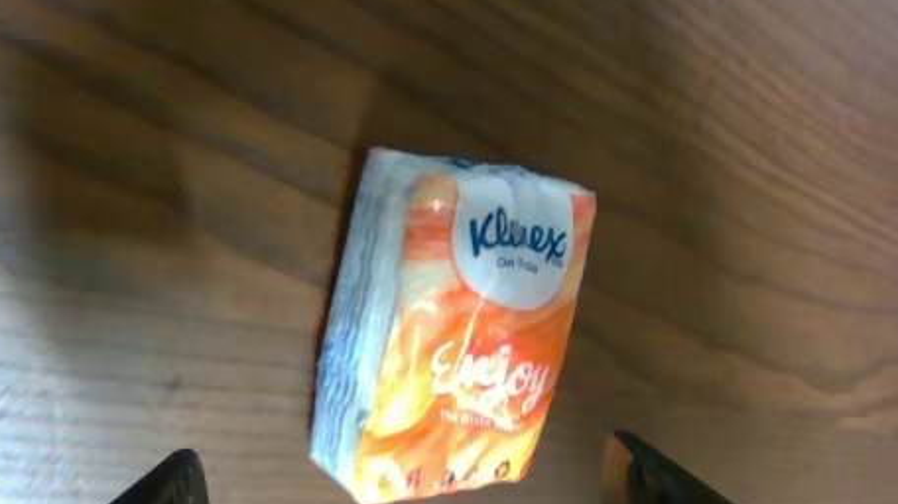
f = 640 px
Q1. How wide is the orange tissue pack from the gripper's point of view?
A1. Roughly 5.4 cm

